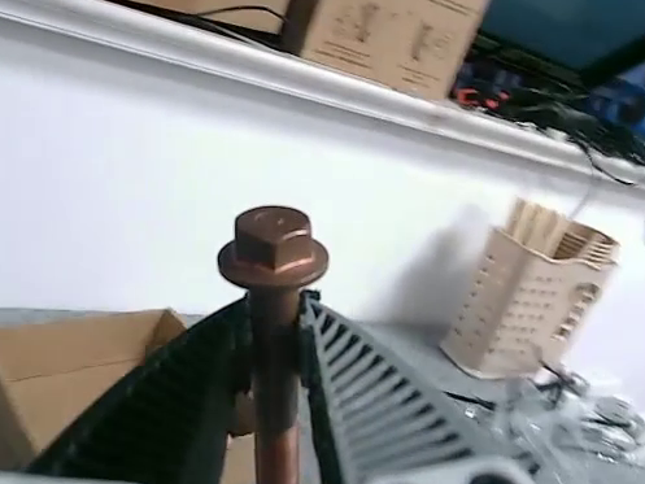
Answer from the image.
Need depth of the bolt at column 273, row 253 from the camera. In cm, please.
Approximately 10.6cm.

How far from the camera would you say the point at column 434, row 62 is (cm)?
Roughly 62.7cm.

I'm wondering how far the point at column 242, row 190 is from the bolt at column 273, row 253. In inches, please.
Close to 18.1in.

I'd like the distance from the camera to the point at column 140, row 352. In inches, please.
Approximately 18.9in.

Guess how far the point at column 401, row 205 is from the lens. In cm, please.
66.1cm from the camera.

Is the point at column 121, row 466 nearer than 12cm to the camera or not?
yes

